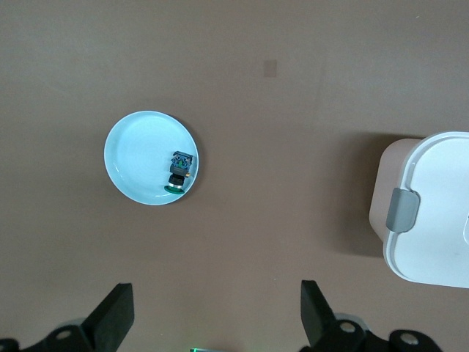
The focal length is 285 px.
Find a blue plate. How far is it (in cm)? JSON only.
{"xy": [140, 160], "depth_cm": 56.2}
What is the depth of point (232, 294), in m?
0.630
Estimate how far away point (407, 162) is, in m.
0.396
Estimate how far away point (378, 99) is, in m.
0.520
